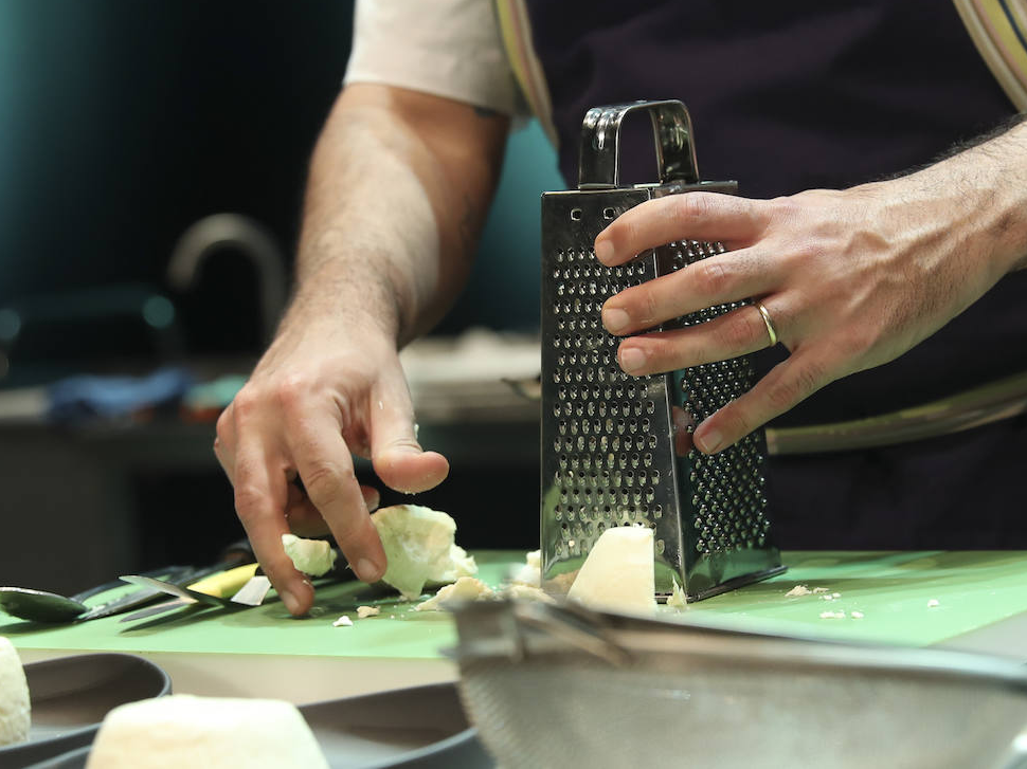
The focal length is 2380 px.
Edge to edge, the chunk of cheese seen at (420, 548) spans 49 mm.
By my estimate, the chunk of cheese seen at (420, 548) is 1096 mm from the camera.
Straight-line distance, the chunk of cheese seen at (420, 548) to the blue cloth seen at (113, 395): 1513 mm.
Comparing the blue cloth seen at (113, 395) with the metal spoon seen at (41, 602), the nearer to the camera is the metal spoon.
